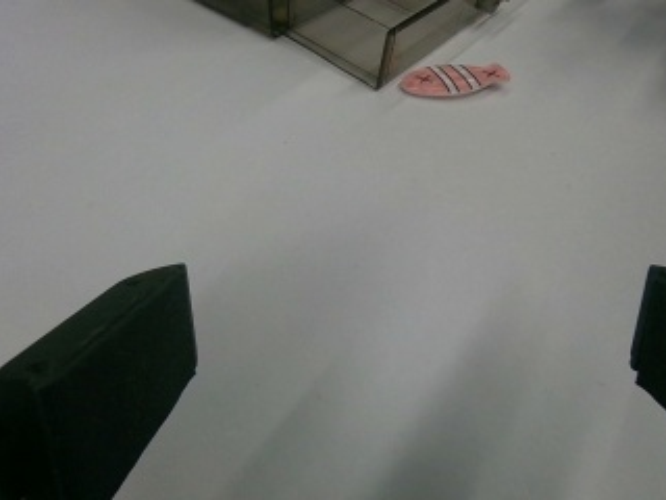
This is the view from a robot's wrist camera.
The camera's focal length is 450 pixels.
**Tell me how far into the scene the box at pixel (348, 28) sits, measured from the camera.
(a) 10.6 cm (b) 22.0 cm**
b

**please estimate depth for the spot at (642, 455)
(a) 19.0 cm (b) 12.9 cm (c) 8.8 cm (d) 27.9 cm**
b

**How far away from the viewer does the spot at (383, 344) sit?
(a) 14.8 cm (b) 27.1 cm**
a

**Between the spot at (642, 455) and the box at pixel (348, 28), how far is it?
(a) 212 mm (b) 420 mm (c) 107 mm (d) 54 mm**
a

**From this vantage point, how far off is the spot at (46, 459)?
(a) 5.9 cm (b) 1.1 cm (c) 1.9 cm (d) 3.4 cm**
a

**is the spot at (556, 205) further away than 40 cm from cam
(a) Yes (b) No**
b

